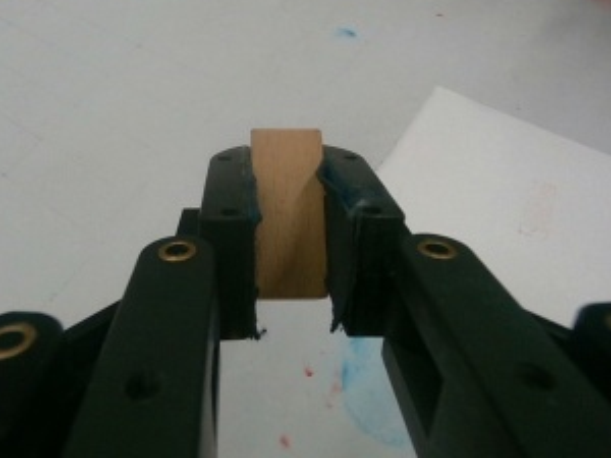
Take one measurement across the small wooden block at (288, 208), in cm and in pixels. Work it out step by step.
Actual size ~ 3.9 cm
Endpoints: (286, 130), (292, 299)
Size in pixels = sqrt((292 - 286)**2 + (299 - 130)**2) = 169 px
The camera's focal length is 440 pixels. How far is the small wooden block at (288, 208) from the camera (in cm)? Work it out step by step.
Distance from the camera = focal length * actual size / size in pixels = 440 * 3.9 / 169 = 10.2 cm
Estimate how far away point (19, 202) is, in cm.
24.9
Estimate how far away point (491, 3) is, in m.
0.279
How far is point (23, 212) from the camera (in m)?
0.246
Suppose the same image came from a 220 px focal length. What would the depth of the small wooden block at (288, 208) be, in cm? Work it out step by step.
Distance from the camera = focal length * actual size / size in pixels = 220 * 3.9 / 169 = 5.1 cm
